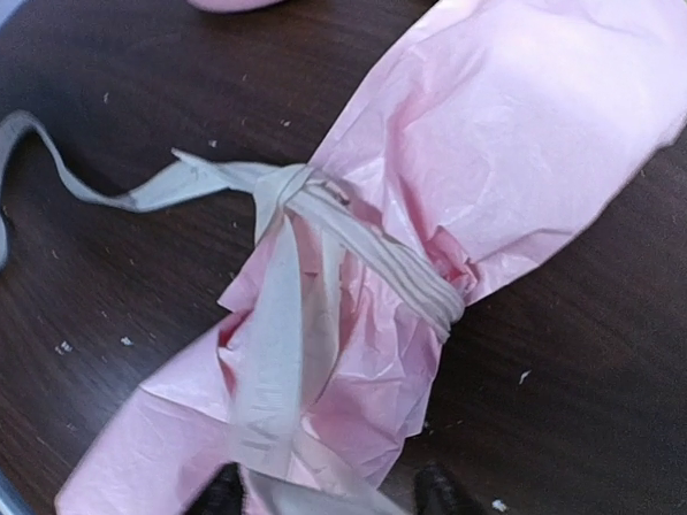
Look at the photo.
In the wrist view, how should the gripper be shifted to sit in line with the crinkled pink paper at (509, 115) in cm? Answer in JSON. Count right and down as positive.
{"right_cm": 6, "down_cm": -9}
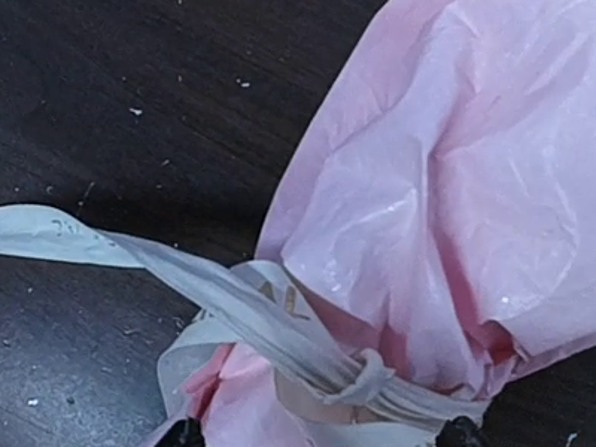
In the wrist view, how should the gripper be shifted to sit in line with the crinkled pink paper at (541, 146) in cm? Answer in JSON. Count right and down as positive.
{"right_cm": 5, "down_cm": -5}
